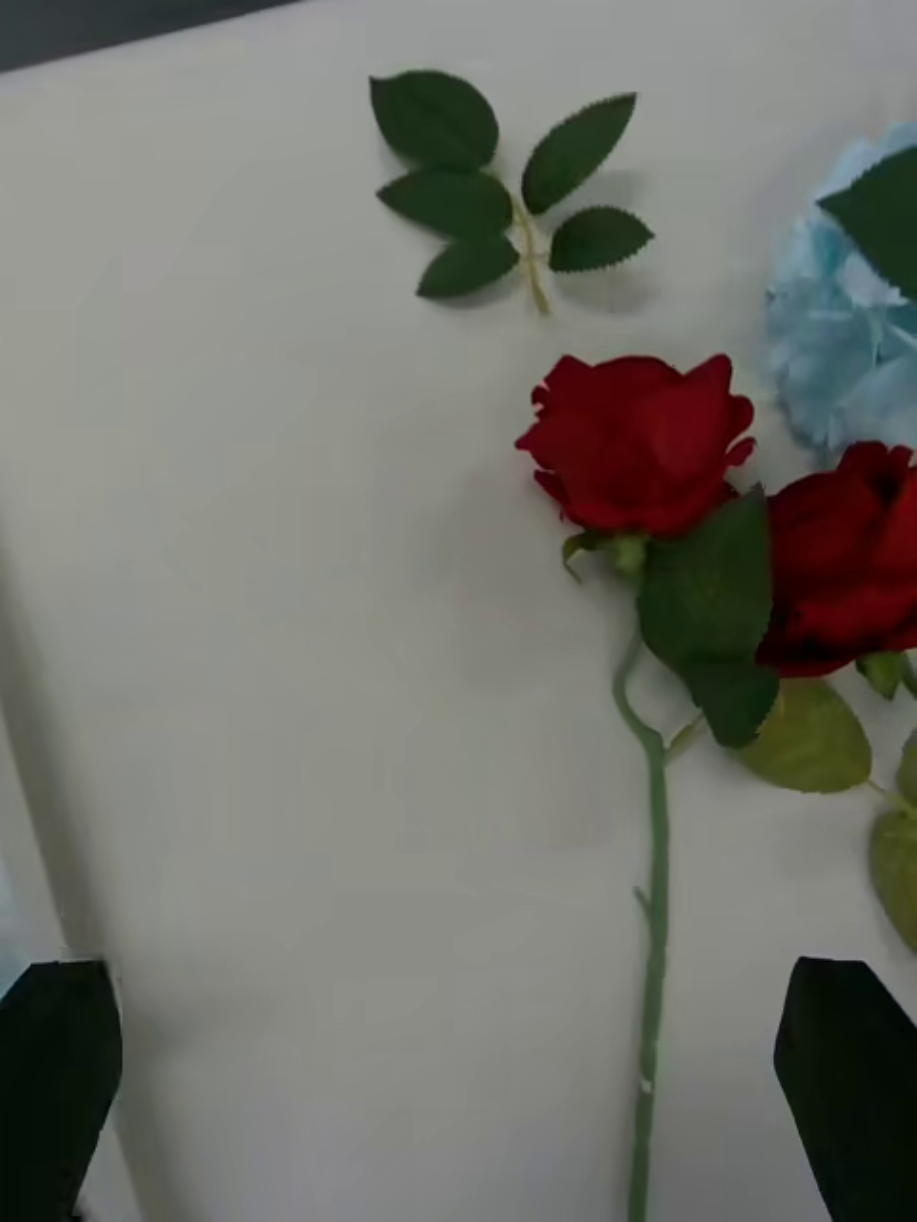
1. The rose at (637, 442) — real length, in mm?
84mm
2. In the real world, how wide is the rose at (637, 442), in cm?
6.0cm
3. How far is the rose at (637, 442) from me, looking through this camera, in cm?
25.1cm
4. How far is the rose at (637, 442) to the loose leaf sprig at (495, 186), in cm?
15.9cm
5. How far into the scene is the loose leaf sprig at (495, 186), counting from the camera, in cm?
32.9cm
